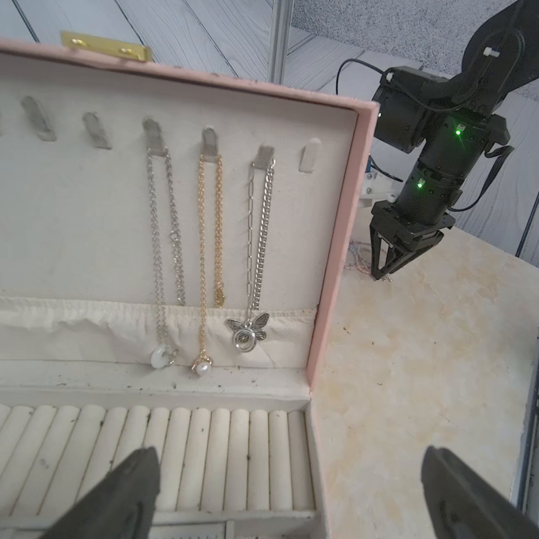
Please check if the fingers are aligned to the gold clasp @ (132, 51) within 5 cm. Nope
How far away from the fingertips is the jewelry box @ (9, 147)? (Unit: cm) Approximately 17.1 cm
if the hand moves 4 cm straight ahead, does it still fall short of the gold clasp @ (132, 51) Yep
